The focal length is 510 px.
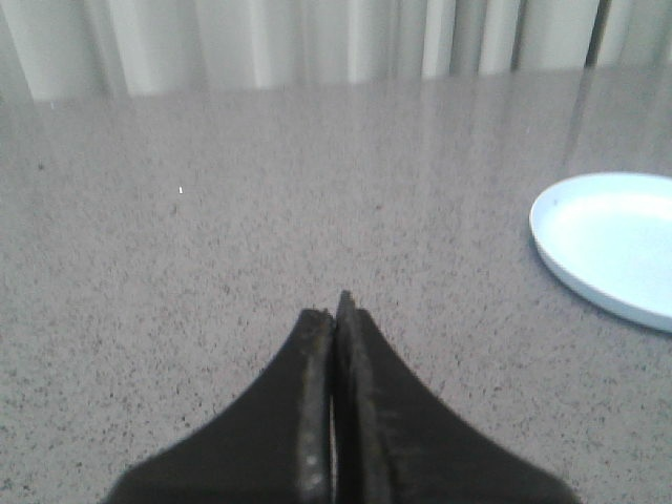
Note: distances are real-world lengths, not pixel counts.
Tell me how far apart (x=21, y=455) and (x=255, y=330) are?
0.137 metres

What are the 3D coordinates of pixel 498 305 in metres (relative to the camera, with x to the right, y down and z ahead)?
(0.108, 0.051, 0.347)

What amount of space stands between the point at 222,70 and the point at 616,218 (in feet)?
1.750

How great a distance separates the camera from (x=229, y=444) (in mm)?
65

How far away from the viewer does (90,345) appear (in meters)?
0.325

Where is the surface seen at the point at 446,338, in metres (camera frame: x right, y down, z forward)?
(0.069, 0.069, 0.322)

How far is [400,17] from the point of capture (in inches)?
28.18

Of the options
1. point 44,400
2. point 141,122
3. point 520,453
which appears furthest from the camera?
point 141,122

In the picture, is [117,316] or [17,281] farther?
[17,281]

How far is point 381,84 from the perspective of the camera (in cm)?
73.2

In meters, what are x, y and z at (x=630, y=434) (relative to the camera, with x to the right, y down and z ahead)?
(0.150, 0.105, 0.265)

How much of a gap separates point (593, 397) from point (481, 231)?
165 mm

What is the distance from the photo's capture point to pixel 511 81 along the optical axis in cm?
72.5

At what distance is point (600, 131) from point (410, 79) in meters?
0.277

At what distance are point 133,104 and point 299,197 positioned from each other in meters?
0.347

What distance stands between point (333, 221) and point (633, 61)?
61.8 centimetres

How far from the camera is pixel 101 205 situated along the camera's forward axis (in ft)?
1.546

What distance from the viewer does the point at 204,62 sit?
28.26 inches

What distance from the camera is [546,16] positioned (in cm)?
73.4

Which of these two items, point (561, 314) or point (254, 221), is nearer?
point (561, 314)

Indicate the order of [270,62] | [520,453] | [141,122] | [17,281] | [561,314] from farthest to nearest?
1. [270,62]
2. [141,122]
3. [17,281]
4. [561,314]
5. [520,453]

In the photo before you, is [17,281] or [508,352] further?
[17,281]

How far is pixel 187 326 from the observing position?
337mm
